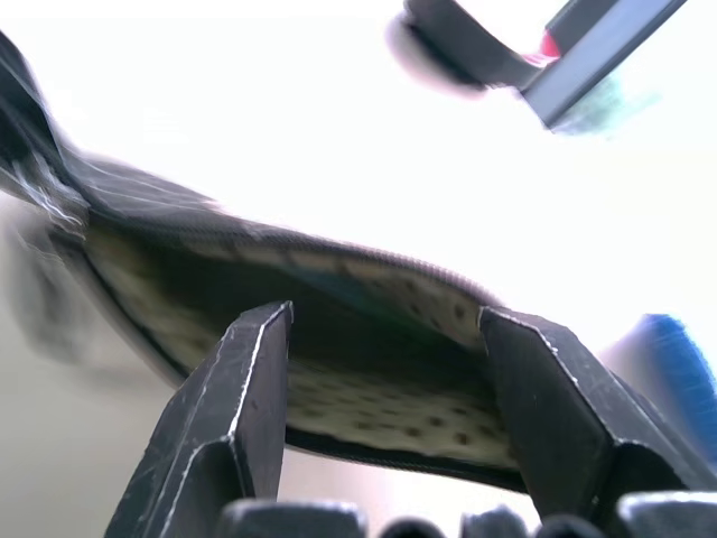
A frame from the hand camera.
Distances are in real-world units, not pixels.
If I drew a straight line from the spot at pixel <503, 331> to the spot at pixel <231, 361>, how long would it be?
Close to 5.1 cm.
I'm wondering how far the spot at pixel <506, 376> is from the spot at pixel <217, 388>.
Somewhere around 5.3 cm.
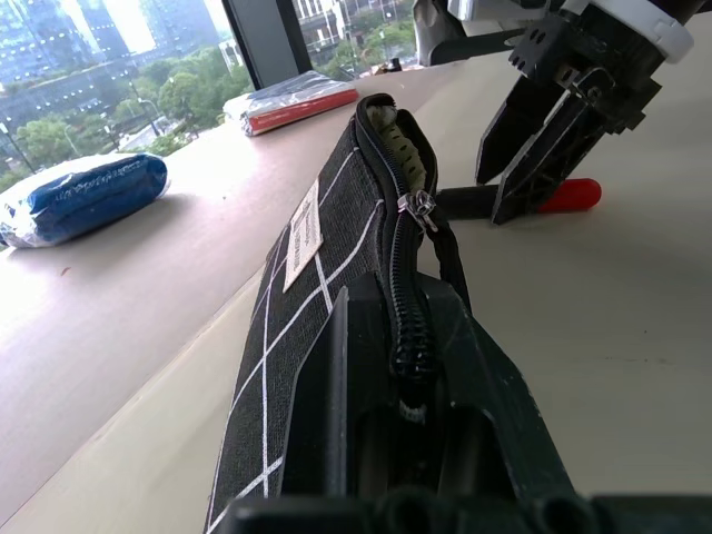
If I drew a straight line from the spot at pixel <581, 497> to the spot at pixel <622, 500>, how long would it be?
Close to 0.6 cm.
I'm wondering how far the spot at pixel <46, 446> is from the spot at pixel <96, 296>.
Somewhere around 14.1 cm.
